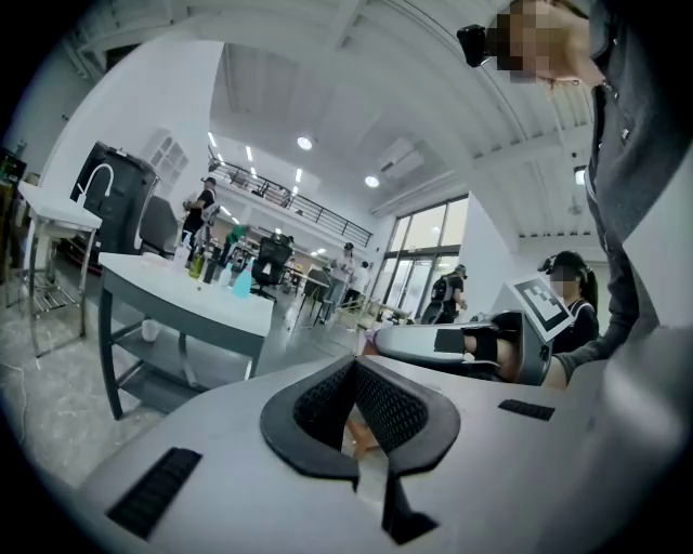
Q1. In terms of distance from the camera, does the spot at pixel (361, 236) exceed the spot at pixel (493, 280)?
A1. Yes.

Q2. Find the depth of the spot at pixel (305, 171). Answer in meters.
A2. 5.70 m.

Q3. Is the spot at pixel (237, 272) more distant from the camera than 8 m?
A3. No.

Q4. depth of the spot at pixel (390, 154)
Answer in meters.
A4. 4.20 m.

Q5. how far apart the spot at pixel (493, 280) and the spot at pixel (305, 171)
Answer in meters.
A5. 6.88 m.

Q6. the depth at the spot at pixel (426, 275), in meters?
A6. 4.40 m.

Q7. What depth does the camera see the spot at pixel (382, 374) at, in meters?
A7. 0.08 m.

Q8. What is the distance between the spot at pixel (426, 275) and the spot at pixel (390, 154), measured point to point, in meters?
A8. 3.78 m.

